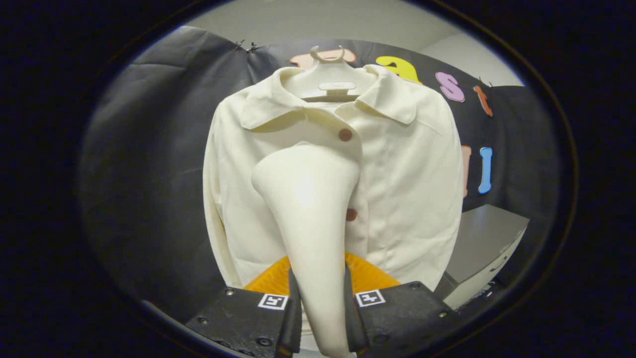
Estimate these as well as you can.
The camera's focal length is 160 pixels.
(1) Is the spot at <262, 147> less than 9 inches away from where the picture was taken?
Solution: yes
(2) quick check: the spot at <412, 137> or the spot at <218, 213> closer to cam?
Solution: the spot at <412, 137>
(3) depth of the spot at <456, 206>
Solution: 6.9 inches
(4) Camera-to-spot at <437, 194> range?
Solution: 6.9 inches
